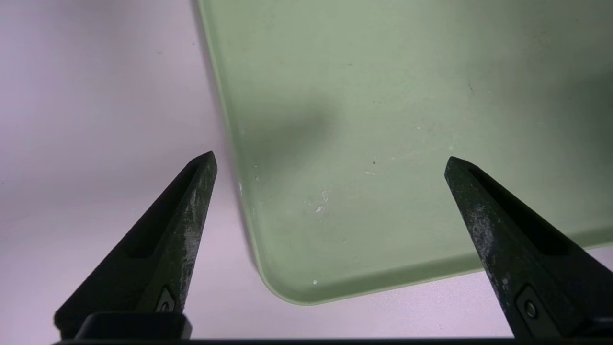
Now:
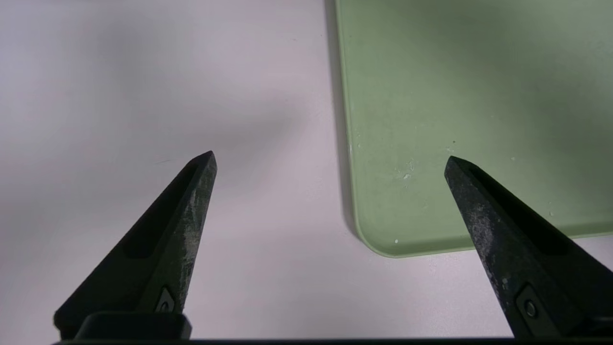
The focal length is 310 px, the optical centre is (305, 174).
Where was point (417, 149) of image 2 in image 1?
[329, 175]
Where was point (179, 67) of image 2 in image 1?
[14, 97]
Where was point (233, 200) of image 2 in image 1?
hidden
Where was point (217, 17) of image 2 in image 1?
[51, 26]
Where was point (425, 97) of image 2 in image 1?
[334, 111]
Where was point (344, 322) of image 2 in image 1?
out of view
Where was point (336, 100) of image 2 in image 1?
[223, 123]
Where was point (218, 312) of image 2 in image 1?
out of view
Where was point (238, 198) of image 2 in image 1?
hidden
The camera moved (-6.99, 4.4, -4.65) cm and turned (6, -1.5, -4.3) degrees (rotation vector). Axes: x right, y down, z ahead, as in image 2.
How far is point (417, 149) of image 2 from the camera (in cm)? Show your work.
Same point in image 1: (329, 175)
Lens distortion: small
Corrected for the turn = (329, 175) rotated by (-6, 1.5, 4.3) degrees = (336, 210)
Parallax in x = 336 - 417 = -81 px
Pixels from centre = 336 - 305 = 31 px
Depth = (focal length * move right - pixels from centre * move ahead) / parallax = (310 * (-6.99) - 31 * (-4.65)) / (-81) = (-2166.9 - (-144.15)) / (-81) = -2022.75 / (-81) = 25.0 cm
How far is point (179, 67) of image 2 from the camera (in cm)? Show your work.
Same point in image 1: (14, 97)
Lens distortion: small
Corrected for the turn = (14, 97) rotated by (-6, 1.5, 4.3) degrees = (40, 112)
Parallax in x = 40 - 179 = -139 px
Pixels from centre = 40 - 305 = -265 px
Depth = (focal length * move right - pixels from centre * move ahead) / parallax = (310 * (-6.99) - (-265) * (-4.65)) / (-139) = (-2166.9 - 1232.25) / (-139) = -3399.15 / (-139) = 24.5 cm
